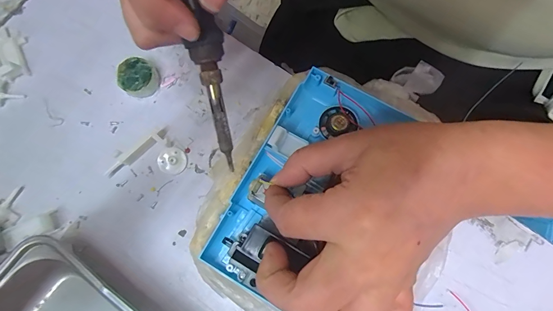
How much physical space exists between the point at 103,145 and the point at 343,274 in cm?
23.4

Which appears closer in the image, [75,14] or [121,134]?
[121,134]

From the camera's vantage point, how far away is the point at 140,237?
260mm

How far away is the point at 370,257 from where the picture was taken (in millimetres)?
149

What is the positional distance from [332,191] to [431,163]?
50 millimetres

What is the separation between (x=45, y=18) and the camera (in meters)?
0.31

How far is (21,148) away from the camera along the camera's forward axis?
0.28 m

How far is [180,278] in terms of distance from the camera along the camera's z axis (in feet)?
0.83

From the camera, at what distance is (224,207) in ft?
0.74

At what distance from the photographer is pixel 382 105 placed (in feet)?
0.80

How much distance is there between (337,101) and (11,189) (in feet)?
0.91

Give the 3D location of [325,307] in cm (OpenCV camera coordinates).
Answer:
(2.3, 7.1, 14.8)

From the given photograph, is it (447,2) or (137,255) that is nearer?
(447,2)

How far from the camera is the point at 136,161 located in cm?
27.4

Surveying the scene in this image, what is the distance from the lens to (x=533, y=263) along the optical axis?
251 millimetres

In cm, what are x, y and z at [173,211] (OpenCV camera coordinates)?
(-8.6, 4.7, 26.5)

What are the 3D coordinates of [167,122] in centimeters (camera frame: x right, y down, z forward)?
(-9.6, -2.9, 28.3)

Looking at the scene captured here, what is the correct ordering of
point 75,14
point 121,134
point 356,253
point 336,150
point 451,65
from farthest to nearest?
point 451,65 > point 75,14 > point 121,134 > point 336,150 > point 356,253

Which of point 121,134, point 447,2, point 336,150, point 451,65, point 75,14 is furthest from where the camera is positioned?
point 451,65

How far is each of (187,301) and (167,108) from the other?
0.533 feet

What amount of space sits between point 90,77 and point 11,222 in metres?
0.14

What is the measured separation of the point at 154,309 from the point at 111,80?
20.1 cm

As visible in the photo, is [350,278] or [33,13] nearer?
[350,278]
